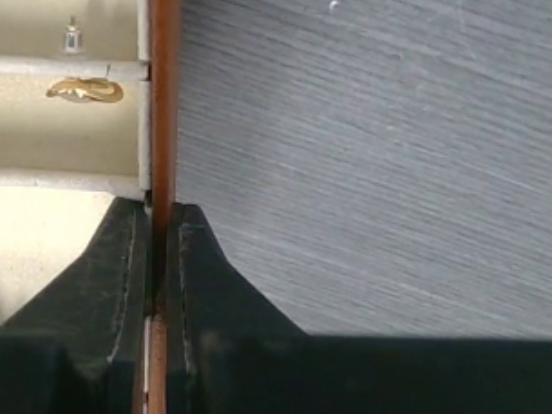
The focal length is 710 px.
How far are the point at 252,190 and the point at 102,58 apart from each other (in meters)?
0.14

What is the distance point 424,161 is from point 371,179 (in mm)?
18

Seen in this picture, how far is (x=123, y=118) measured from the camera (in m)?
0.13

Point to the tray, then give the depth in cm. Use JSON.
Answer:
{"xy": [165, 8], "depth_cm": 10.9}

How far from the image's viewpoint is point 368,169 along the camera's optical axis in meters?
0.25

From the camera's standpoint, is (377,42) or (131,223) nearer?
(131,223)

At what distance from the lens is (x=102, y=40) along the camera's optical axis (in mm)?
122

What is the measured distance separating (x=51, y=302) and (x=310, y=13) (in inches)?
6.22

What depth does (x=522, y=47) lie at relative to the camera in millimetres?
228

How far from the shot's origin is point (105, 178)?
135mm

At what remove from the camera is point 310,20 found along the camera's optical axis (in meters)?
0.22

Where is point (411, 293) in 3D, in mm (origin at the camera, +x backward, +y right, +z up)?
(-276, 49, -31)

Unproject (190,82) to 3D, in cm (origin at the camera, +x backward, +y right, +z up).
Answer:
(-23.4, -2.9, 4.2)

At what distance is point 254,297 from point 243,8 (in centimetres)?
14.7

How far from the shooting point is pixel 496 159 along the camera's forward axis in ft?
0.81

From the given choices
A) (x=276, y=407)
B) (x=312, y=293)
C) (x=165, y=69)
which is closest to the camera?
(x=276, y=407)

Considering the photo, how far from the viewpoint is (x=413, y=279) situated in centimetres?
27.3

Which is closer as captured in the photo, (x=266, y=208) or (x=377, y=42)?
(x=377, y=42)
